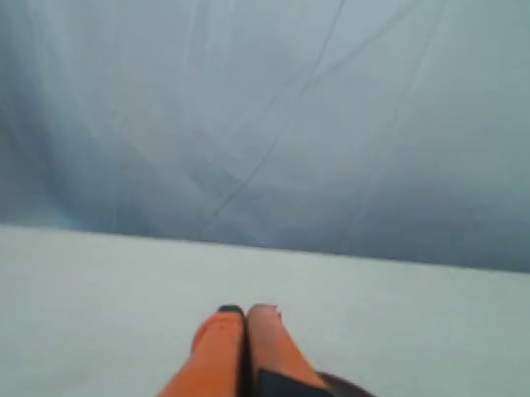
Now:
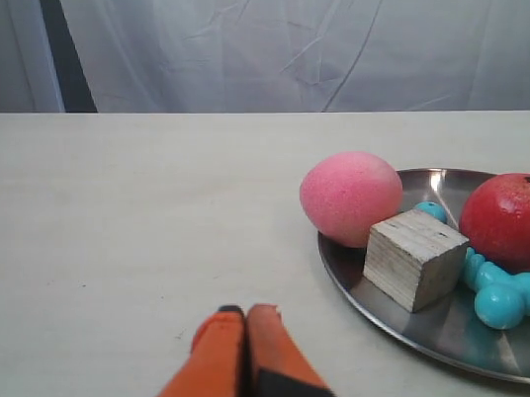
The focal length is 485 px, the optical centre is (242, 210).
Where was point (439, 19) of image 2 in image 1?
[336, 147]
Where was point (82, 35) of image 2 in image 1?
out of view
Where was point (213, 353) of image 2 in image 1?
on the gripper
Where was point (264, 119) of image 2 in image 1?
[153, 244]
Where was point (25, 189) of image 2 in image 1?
out of view
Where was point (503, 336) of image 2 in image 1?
out of view
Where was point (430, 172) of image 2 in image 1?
hidden
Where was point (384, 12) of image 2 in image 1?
[286, 134]
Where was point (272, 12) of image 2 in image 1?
[176, 117]
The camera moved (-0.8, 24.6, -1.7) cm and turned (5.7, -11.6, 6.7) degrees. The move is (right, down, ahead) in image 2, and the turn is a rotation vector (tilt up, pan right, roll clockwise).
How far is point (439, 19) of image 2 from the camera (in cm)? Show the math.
Match in image 1: (336, 147)
Lens distortion: small
With the camera's turn undone = (336, 147) rotated by (-5.7, 11.6, -6.7) degrees = (436, 176)
Shift in y = 176 - 19 = 157 px
Pixels from centre = 176 - 210 = -34 px
Depth = (focal length · move down - pixels from centre · move ahead) / shift = (485 · 24.6 - (-34) · (-1.7)) / 157 = (11931 - 57.8) / 157 = 11873.2 / 157 = 75.6 cm
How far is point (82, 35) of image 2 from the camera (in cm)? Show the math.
Match in image 1: out of view, so can't triangulate
Depth by eye ≈ 80.8 cm
